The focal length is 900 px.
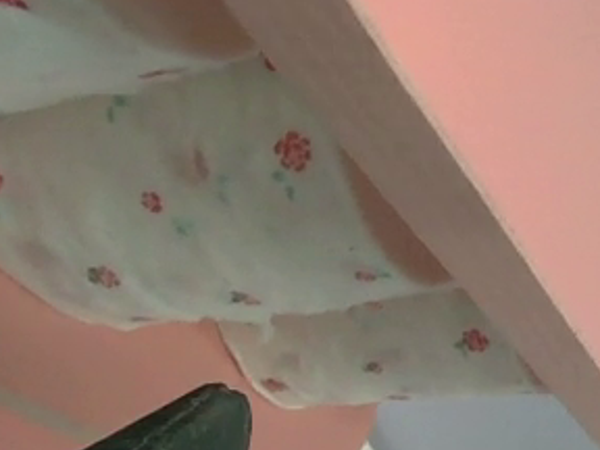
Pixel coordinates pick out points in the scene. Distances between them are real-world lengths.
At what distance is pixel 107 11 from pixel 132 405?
0.600 ft

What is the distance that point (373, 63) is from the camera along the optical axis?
0.116 meters

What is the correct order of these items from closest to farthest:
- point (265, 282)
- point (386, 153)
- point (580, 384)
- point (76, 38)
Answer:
point (386, 153), point (76, 38), point (580, 384), point (265, 282)

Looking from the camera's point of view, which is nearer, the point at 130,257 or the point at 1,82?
the point at 1,82

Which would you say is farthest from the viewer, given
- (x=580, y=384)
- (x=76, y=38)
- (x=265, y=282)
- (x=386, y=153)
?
(x=265, y=282)

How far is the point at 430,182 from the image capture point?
13.7 centimetres

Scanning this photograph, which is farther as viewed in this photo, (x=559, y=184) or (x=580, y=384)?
(x=580, y=384)

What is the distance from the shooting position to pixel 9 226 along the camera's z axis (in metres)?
0.260

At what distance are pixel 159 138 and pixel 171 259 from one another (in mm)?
35

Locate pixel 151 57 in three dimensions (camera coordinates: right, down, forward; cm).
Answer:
(-2.4, -2.8, 16.5)

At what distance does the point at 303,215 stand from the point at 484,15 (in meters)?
0.081

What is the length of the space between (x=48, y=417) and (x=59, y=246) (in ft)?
0.203

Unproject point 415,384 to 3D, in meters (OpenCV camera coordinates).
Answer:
(0.042, 0.058, 0.325)

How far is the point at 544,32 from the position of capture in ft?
0.607

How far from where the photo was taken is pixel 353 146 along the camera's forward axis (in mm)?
132

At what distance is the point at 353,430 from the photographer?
422 millimetres

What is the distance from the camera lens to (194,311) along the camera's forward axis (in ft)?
0.882

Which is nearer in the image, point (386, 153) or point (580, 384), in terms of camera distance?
point (386, 153)

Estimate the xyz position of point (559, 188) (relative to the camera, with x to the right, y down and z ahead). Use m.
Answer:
(0.052, -0.008, 0.178)

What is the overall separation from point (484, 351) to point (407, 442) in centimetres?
54.6

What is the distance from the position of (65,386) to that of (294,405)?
11.3cm

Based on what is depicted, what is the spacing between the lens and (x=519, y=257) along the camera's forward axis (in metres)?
0.151

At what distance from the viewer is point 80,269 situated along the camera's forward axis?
26.1cm
